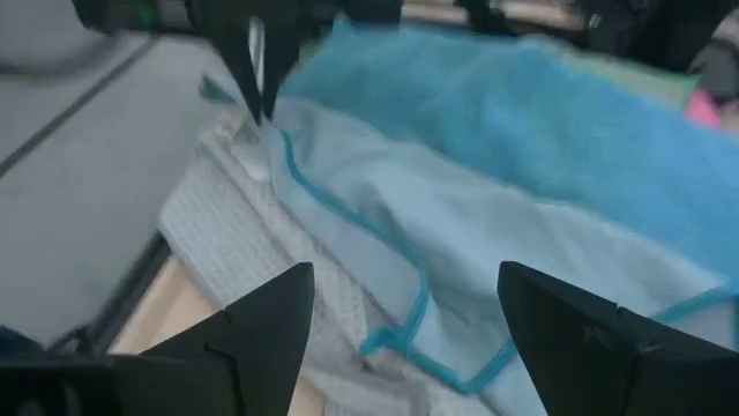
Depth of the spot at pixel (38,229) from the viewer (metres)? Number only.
1.248
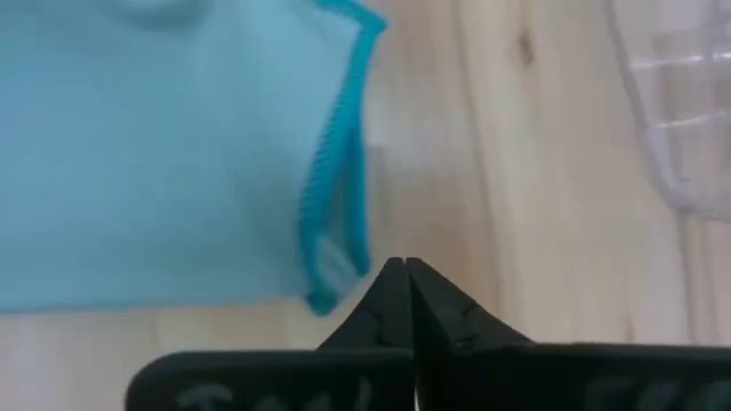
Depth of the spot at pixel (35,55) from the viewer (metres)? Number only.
0.116
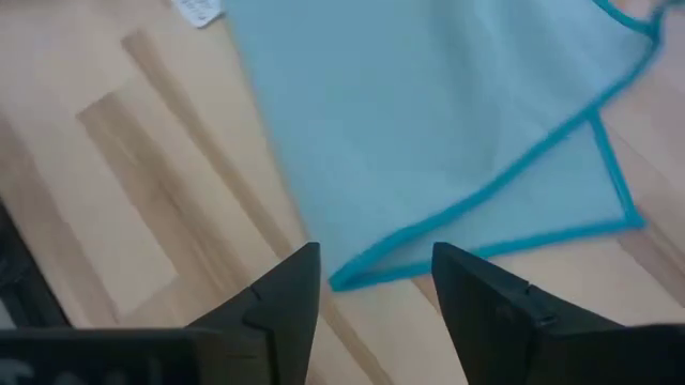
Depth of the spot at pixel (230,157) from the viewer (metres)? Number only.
0.183
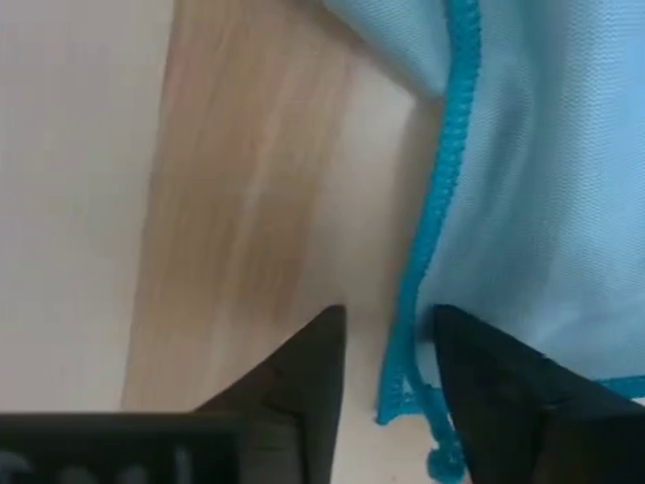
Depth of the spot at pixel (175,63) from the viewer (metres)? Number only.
0.078
